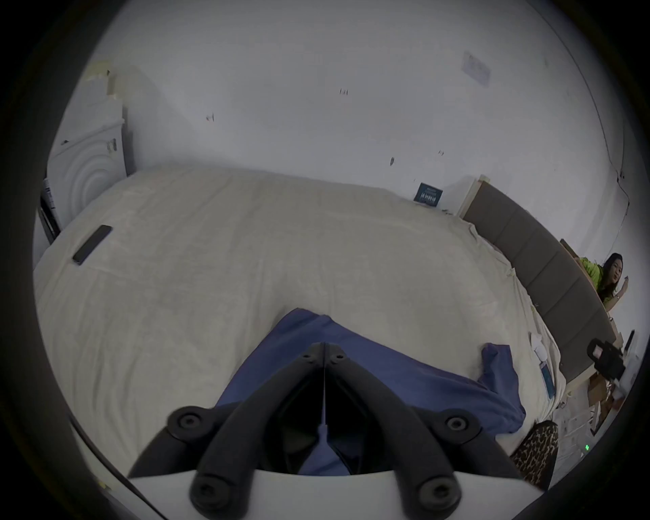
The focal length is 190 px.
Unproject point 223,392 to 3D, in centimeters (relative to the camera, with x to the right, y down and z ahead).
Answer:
(-14.0, 18.2, 19.9)

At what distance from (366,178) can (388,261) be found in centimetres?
66.1

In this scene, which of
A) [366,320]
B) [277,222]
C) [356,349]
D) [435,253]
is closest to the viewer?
[356,349]

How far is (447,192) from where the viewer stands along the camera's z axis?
102.1 cm

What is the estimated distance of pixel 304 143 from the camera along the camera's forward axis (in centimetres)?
84.1

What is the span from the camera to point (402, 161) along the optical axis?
909 mm

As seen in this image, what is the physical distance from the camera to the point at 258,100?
67.0 centimetres

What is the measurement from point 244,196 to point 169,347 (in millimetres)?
527

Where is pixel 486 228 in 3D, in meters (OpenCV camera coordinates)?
(0.900, -0.179, 0.815)

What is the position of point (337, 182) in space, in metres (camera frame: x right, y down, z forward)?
(0.063, -0.423, 0.982)

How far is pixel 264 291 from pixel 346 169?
0.836m

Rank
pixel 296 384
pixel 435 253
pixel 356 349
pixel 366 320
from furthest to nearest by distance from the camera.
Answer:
pixel 435 253, pixel 366 320, pixel 356 349, pixel 296 384

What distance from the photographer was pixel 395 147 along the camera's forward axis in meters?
0.857

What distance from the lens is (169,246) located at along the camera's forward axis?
0.357 metres

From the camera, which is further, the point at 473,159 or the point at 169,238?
the point at 473,159

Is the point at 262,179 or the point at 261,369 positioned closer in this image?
the point at 261,369

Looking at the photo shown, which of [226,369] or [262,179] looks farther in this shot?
[262,179]

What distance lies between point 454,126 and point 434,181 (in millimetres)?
370

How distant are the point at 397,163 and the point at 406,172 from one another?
80mm

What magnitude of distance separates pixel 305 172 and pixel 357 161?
28.0cm

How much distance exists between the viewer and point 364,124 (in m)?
0.783

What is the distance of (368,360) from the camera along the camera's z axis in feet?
0.905

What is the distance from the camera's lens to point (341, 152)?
87.8 centimetres
